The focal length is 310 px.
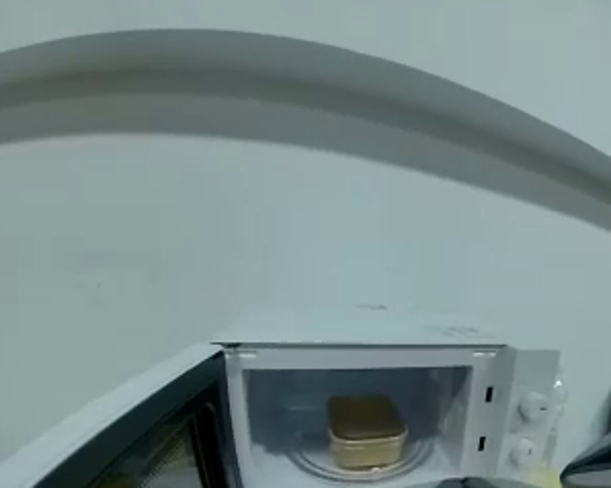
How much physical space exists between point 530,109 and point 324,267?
0.620m

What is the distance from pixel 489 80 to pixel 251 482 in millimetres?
870

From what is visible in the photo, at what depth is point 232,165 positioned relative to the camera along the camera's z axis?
2.527 feet

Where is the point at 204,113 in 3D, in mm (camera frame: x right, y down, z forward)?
(-246, -302, 786)

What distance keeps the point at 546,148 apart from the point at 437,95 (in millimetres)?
369

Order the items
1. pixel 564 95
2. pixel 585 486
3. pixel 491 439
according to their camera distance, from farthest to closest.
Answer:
pixel 564 95 → pixel 491 439 → pixel 585 486

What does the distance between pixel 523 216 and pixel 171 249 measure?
0.901m

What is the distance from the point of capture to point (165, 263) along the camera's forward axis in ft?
2.468

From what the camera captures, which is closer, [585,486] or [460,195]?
[585,486]

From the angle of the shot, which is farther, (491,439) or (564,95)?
(564,95)

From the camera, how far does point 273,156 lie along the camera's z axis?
0.770 meters

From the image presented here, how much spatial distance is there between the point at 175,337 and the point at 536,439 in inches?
29.78

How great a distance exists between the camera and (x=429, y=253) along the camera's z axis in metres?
0.736

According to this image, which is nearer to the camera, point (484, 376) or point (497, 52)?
point (484, 376)

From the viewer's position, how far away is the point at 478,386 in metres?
0.322

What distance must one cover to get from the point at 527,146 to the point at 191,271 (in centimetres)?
93.4

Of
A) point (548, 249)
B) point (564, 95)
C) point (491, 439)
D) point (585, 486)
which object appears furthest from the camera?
point (548, 249)

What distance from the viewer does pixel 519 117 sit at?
648 mm

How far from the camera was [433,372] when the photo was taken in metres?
0.432

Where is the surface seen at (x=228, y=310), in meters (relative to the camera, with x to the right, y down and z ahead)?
(-0.176, 0.142, 0.736)

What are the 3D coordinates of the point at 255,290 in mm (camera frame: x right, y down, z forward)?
(-114, 100, 738)

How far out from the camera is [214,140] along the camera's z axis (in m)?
0.778

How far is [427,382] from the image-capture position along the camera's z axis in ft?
1.487
